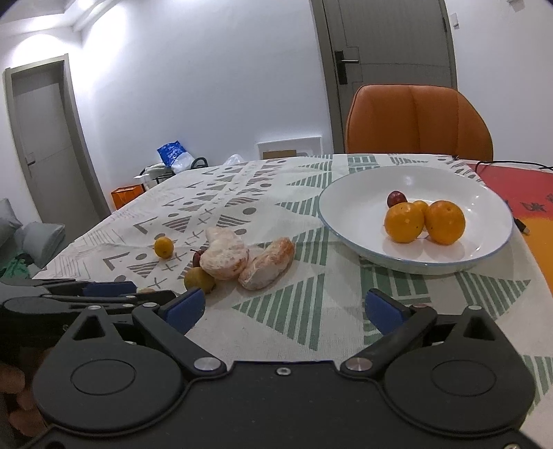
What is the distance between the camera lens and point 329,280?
0.695 ft

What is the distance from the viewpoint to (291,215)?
319mm

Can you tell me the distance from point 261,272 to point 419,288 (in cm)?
13.2

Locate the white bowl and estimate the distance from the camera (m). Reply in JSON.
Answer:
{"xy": [349, 207], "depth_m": 0.283}

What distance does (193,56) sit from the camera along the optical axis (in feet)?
5.009

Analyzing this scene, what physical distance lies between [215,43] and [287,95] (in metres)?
0.680

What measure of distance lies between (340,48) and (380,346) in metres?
1.732

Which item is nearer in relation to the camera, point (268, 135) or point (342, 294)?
point (342, 294)

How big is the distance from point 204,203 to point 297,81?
144.8cm

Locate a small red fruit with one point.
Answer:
[396,198]

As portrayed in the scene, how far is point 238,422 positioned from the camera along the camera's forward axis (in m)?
0.039

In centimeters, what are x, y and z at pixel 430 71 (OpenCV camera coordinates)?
(92.4, -98.8, 121.1)

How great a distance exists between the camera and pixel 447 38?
3.398ft

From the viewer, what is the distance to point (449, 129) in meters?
0.627

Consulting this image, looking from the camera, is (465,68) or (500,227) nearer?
(500,227)

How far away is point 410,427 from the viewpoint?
3.4 cm

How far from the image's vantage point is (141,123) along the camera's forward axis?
191.2 cm

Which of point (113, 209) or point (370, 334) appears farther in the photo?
point (113, 209)

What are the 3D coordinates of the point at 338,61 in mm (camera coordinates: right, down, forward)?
(342, -1049, 1357)
